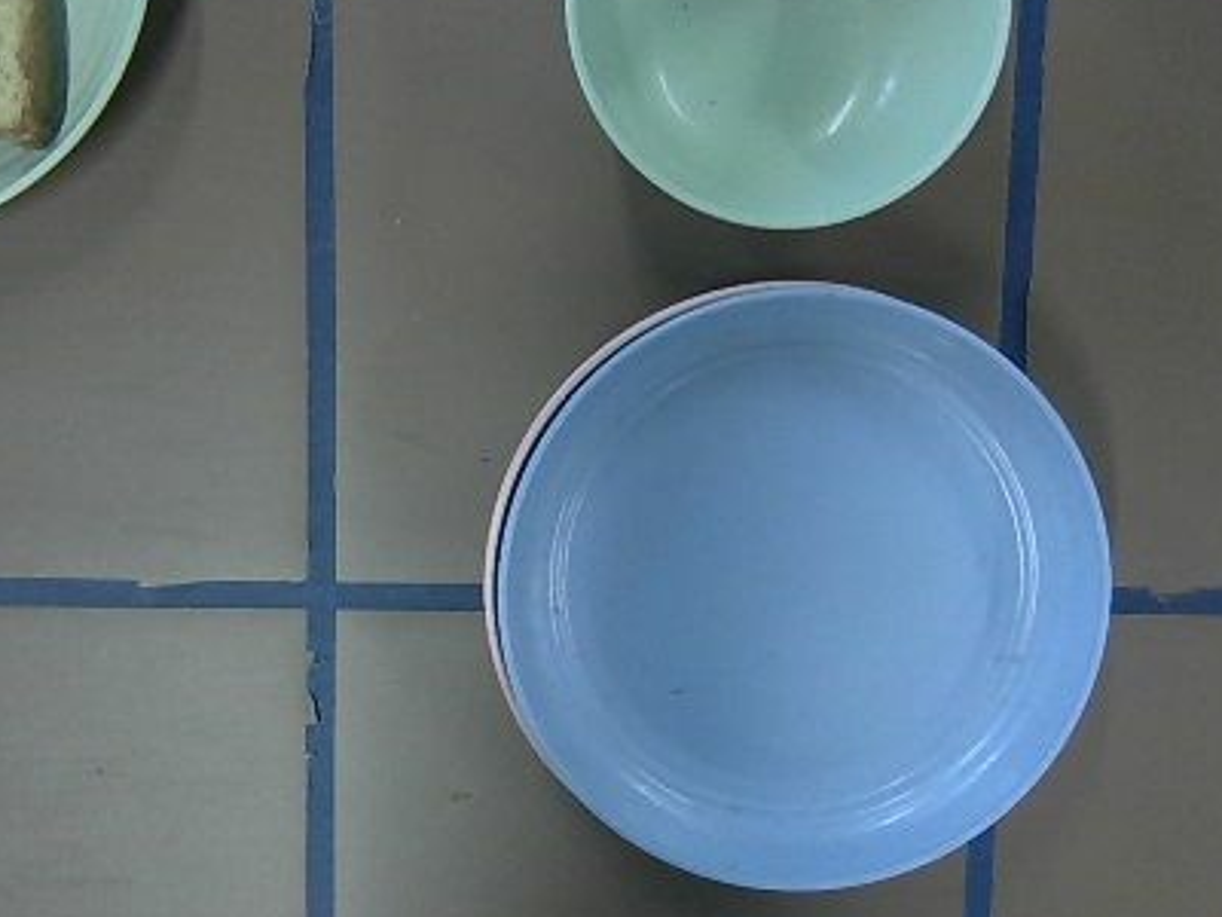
> Not the length, the width: how wide is the blue plate located at 798,591? A rough figure will do. Answer in a sentence.
The physical width of the blue plate located at 798,591 comes out to 0.21 m.
> So how far away from us is the blue plate located at 798,591 in this picture? A rough figure will do. Answer in a sentence.
Measured from the camera, the blue plate located at 798,591 is 0.50 m away.
